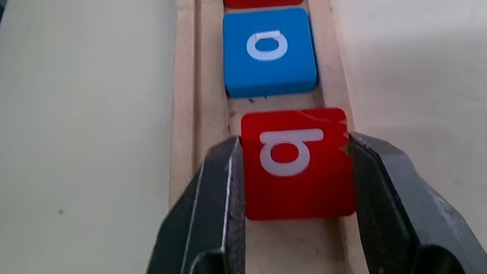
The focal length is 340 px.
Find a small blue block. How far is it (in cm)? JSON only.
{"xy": [268, 47], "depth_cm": 11.8}
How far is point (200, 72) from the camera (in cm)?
12.2
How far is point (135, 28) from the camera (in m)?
0.137
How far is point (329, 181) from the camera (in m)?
0.093
